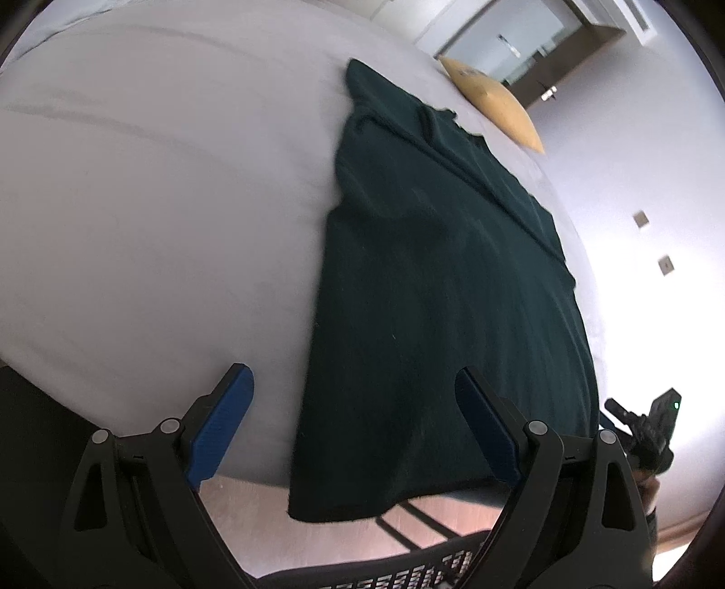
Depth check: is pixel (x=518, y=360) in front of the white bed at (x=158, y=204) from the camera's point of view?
No.

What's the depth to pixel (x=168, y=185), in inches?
5.8 in.

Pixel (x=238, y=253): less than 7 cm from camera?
No.

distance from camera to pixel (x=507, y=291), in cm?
28.6 cm.

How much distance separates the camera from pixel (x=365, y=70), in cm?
35.7 cm.

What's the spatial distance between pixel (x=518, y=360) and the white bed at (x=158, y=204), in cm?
33.5 cm.

